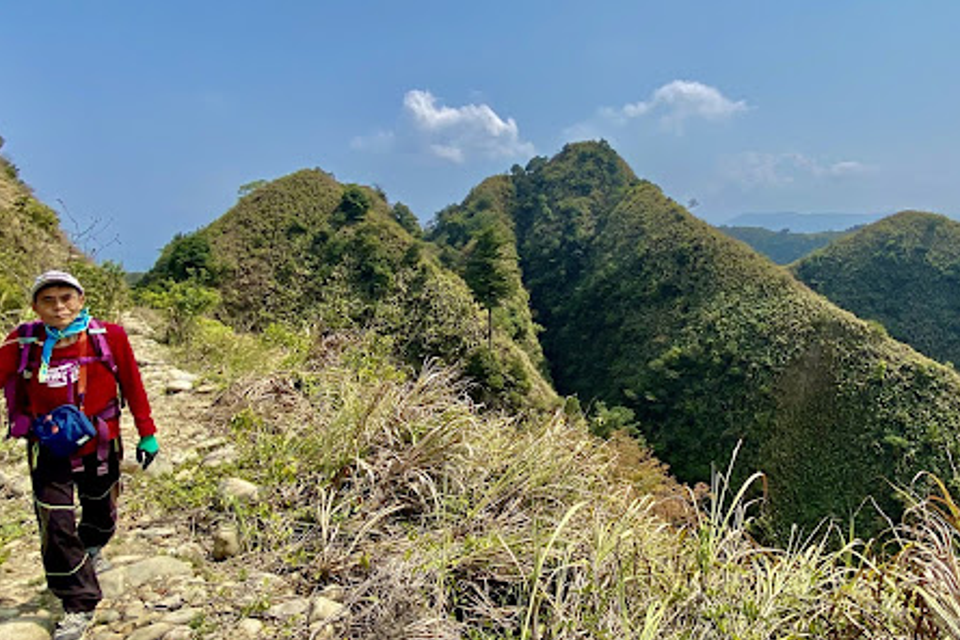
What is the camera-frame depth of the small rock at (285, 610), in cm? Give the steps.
Edges: (267, 615), (309, 603)
Real size parallel to the image plane ≈ 17.1 cm
Apparent size = sqrt((309 - 267)^2 + (615 - 603)^2) = 44 px
Focal length ≈ 620 px
Depth = focal length * real size / apparent size = 620 * 17.1 / 44 = 241.0 cm
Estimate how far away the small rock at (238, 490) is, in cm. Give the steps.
Edges: (217, 490), (259, 490)
Real size parallel to the image plane ≈ 22.2 cm
Apparent size = 259 - 217 = 42 px
Depth = focal length * real size / apparent size = 620 * 22.2 / 42 = 327.7 cm
